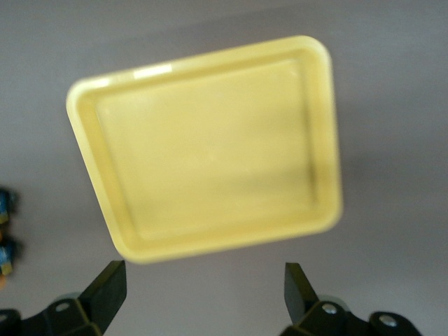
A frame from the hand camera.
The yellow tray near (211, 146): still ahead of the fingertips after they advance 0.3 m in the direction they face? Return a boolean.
False
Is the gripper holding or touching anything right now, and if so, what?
Nothing, its fingers are empty
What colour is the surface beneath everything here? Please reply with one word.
Grey
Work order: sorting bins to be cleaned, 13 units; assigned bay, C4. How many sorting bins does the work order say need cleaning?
13 units
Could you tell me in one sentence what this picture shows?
A yellow rectangular tray with rounded corners lies on a plain surface, with two black gripper fingers at the bottom of the view and part of a dark and blue object at the left edge.
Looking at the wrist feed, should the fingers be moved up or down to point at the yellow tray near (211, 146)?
Up
